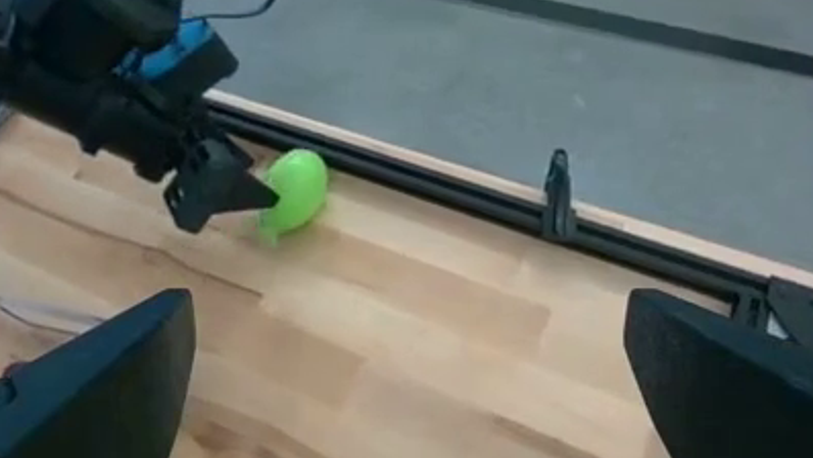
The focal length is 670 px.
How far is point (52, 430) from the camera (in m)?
0.064
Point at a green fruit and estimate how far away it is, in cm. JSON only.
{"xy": [295, 191], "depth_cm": 53.3}
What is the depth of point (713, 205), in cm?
143.2
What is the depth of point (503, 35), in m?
1.783
